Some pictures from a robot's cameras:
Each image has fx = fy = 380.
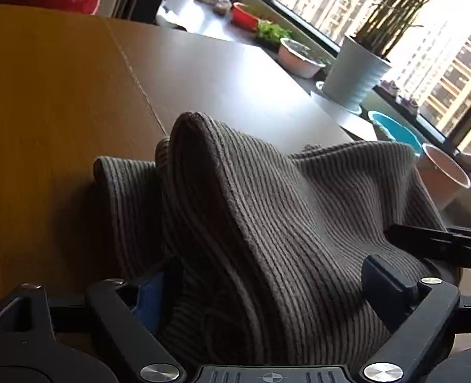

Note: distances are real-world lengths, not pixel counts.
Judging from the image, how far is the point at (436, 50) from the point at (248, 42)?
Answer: 124.4 centimetres
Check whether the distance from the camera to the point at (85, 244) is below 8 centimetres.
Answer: no
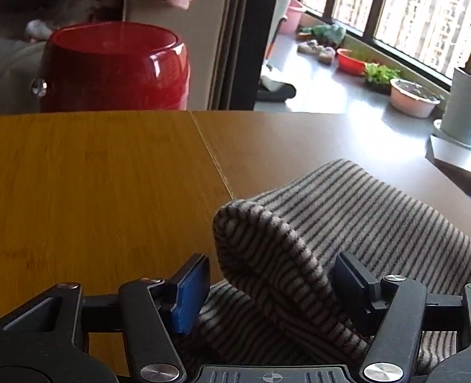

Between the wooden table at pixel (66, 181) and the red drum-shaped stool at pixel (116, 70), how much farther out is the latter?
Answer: 20.5 centimetres
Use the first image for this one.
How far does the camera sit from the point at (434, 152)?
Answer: 167.7 centimetres
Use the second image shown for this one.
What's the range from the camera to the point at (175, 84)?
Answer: 57.4 centimetres
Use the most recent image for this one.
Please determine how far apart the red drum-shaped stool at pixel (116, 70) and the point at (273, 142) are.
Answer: 25.7 centimetres
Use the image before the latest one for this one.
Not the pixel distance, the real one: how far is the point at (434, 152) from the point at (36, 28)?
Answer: 178.8 centimetres
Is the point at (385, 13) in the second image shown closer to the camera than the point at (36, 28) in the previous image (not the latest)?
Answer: no
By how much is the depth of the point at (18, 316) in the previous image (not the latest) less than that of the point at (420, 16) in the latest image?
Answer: 228.3 centimetres
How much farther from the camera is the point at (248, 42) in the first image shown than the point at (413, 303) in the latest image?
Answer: 237.7 centimetres
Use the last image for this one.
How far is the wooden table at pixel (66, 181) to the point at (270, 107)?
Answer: 161.9 centimetres
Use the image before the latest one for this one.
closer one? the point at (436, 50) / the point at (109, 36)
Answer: the point at (109, 36)
